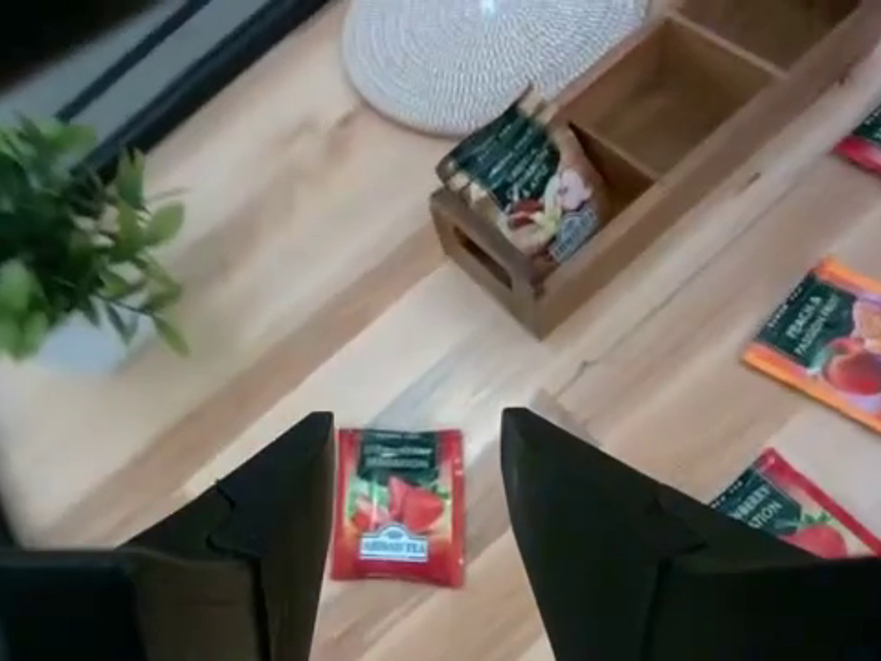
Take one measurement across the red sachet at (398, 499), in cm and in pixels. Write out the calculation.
True size ≈ 7.1 cm
Edges: (397, 578), (400, 431)
Apparent size = √((400 − 397)² + (578 − 431)²) = 147 px
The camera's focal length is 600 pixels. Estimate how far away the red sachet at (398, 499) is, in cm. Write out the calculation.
Distance = focal length × true size / apparent size = 600 × 7.1 / 147 = 29.0 cm
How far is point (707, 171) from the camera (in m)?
0.284
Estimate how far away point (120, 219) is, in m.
0.300
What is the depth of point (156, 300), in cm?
30.7
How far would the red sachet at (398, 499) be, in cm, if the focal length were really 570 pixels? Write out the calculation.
Distance = focal length × true size / apparent size = 570 × 7.1 / 147 = 27.5 cm
